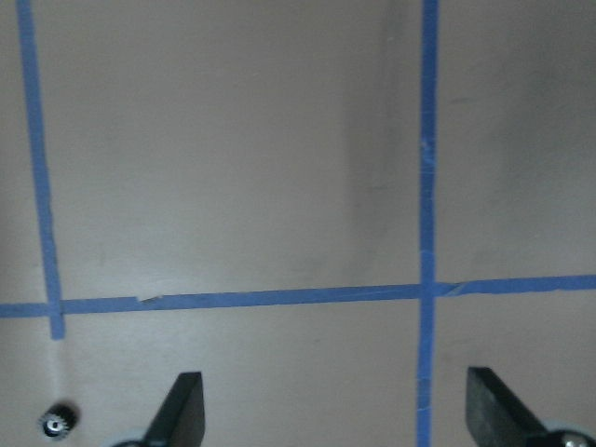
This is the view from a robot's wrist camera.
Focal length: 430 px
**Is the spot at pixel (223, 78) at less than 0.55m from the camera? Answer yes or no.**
yes

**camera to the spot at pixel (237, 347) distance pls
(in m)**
0.293m

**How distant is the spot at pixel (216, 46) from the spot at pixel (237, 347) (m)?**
0.194m

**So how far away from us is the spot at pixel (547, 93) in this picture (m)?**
0.268m

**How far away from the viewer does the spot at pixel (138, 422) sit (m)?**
0.301m

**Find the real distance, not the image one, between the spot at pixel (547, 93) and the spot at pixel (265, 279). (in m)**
0.212m

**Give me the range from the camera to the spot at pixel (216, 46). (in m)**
0.263m

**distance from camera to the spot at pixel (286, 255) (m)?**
0.283m

